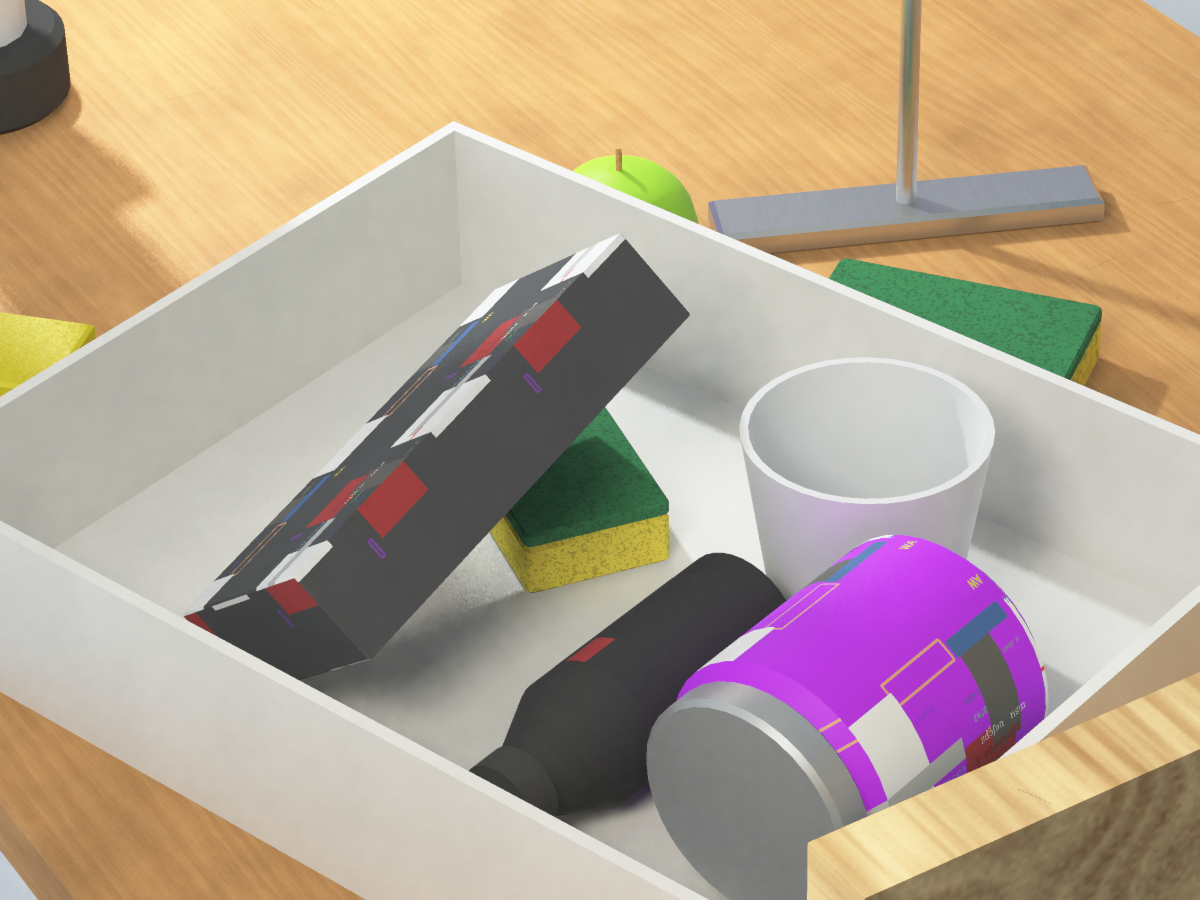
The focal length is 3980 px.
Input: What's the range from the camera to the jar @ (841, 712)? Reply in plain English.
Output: Somewhere near 1.25 meters.
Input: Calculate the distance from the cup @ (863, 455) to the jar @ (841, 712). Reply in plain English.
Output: Estimated: 0.19 meters.
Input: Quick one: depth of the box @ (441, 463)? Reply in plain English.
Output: Approximately 1.34 meters.
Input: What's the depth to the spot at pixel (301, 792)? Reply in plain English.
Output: The spot at pixel (301, 792) sits about 1.31 meters away.
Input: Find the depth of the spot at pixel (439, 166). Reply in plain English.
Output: The camera is 1.57 meters from the spot at pixel (439, 166).
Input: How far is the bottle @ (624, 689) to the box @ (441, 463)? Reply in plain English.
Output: ~0.10 meters
